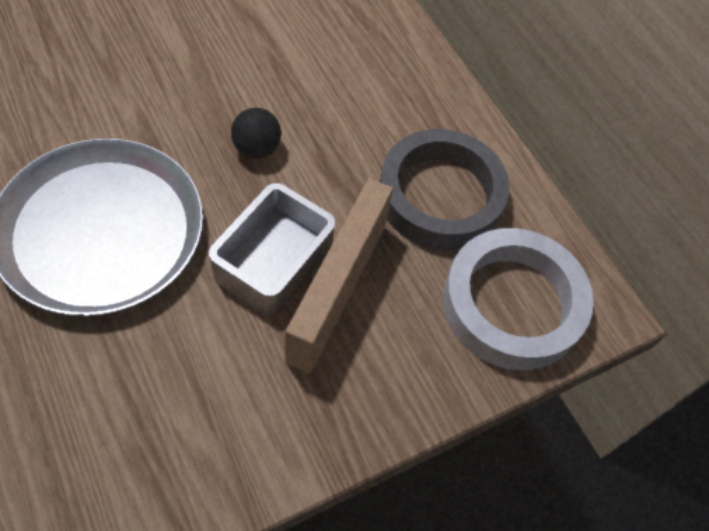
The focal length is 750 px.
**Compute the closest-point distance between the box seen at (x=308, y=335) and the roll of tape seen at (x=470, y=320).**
61 mm

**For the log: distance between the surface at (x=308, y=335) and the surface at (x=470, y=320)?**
122 mm

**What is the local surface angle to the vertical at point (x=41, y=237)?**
90°

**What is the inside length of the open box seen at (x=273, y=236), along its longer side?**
73 mm

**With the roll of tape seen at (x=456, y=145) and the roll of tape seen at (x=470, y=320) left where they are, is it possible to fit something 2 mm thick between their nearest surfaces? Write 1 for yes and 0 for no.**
1

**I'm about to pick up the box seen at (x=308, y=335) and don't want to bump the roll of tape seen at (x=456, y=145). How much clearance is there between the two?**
5 mm

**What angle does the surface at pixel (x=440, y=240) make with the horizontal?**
89°

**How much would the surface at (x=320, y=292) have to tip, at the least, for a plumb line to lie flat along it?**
90°

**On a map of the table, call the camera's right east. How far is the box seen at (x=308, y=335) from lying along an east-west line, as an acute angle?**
66°

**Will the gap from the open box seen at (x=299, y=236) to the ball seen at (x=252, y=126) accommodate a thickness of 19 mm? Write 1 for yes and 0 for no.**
1

